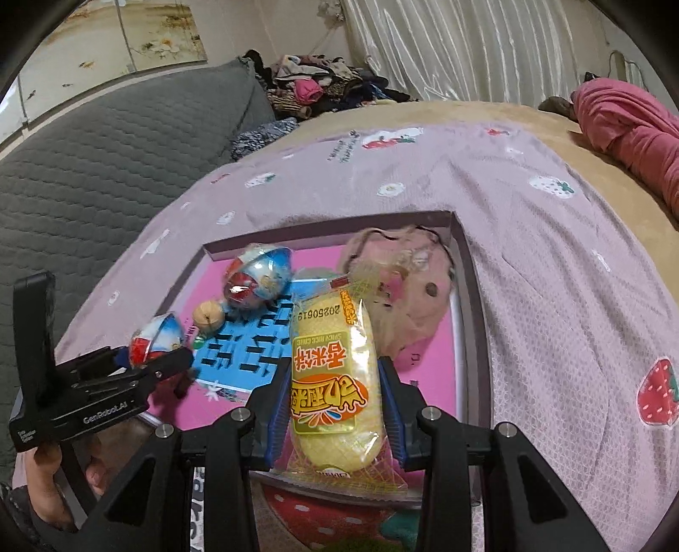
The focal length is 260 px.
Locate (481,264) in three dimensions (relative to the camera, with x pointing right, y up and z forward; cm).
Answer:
(12.4, 2.8, 19.8)

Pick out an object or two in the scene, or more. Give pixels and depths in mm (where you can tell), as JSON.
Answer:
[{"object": "grey quilted headboard", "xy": [85, 170]}, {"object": "yellow rice-cake packet", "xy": [333, 370], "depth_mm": 101}]

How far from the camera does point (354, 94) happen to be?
4.218 ft

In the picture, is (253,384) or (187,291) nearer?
(253,384)

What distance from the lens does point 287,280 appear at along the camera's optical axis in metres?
0.233

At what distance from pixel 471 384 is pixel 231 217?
40.8 cm

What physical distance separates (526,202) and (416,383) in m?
0.253

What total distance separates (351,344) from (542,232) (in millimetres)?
240

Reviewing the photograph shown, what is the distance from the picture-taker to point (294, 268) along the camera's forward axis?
262 mm

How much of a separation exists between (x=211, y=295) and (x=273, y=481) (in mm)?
222

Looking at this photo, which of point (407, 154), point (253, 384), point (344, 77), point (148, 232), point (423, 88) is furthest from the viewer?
point (423, 88)

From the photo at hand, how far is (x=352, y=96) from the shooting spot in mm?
1290

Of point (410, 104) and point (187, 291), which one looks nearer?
point (187, 291)

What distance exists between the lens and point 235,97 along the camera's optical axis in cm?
96.2

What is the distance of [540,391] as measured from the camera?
0.116m

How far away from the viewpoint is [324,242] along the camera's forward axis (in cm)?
27.0

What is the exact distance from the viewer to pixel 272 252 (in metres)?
0.216

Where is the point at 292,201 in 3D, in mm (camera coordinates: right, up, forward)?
(-66, 139, 360)
